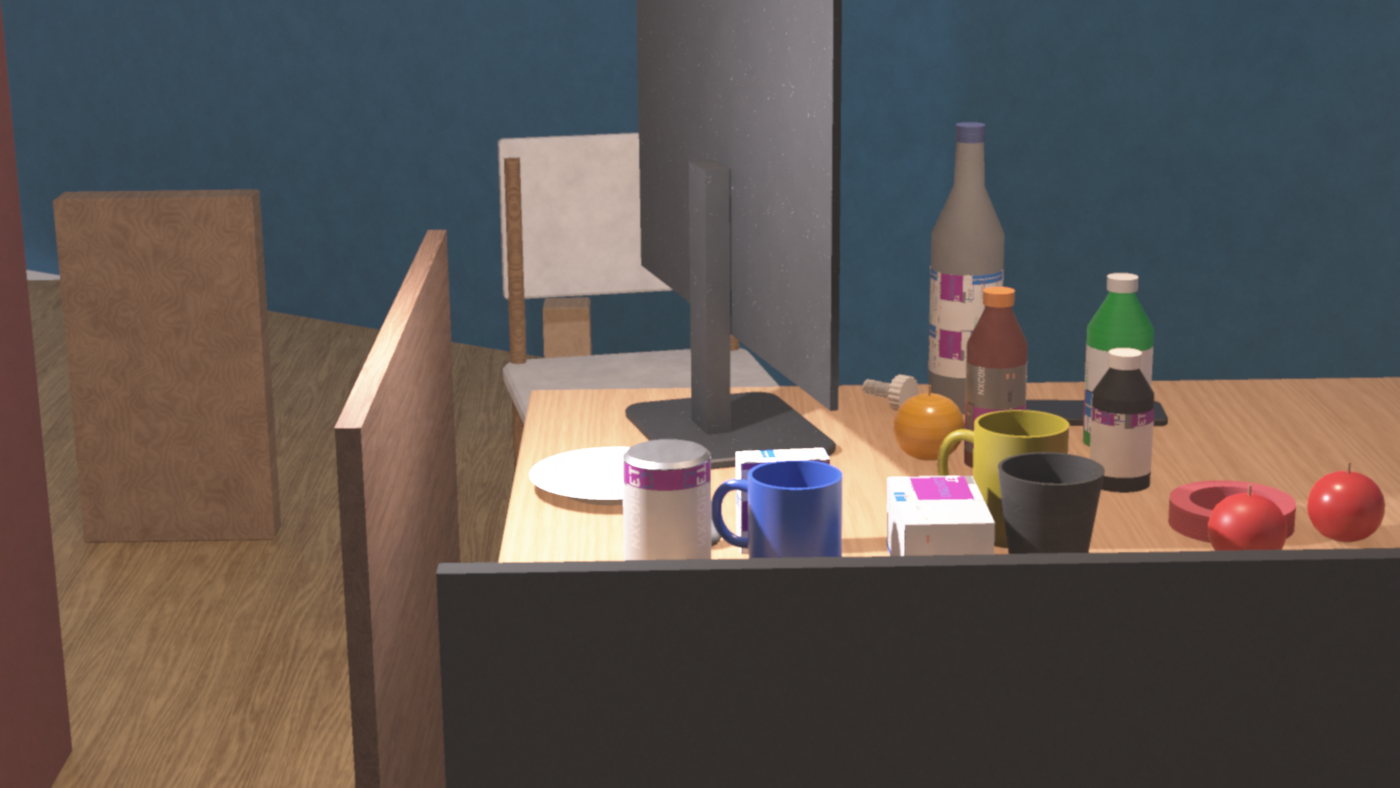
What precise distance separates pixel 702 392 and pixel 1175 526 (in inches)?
20.13

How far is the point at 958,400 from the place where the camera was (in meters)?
2.313

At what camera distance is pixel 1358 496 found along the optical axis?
189.8cm

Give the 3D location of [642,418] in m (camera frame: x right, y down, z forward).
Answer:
(-0.060, 0.025, 2.278)

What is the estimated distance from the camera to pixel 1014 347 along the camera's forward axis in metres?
2.100

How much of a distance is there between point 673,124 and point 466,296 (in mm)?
3443

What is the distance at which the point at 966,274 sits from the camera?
2.274 meters

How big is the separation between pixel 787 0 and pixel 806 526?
0.478 metres

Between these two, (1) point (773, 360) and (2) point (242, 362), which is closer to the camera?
(1) point (773, 360)

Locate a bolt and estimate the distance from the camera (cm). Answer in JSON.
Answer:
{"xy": [894, 390], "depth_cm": 231.1}

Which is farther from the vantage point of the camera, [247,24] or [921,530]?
[247,24]

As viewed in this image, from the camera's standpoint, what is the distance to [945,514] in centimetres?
181.8

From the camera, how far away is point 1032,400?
7.663 ft

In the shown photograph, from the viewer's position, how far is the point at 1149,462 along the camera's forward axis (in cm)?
207.1

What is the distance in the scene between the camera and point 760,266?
2.093m

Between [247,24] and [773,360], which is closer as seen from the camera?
[773,360]

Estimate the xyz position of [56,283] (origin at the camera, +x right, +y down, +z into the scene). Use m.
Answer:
(-1.899, -0.326, 6.488)

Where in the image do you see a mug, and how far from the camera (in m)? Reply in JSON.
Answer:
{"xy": [787, 510], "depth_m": 1.815}

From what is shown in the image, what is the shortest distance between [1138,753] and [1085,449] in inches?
27.79
